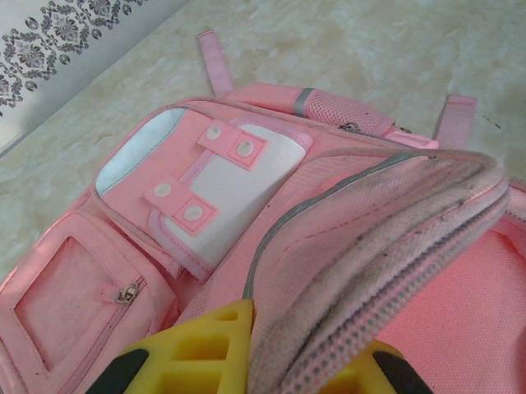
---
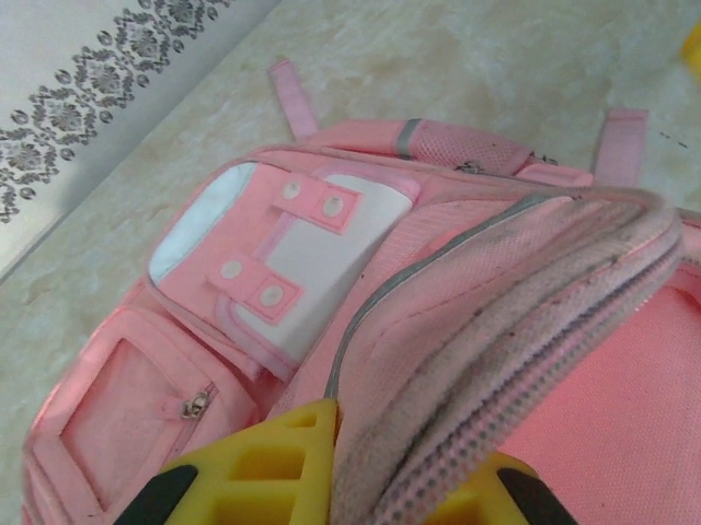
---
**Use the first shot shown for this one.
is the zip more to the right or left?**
Left.

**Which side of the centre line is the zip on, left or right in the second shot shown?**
Right.

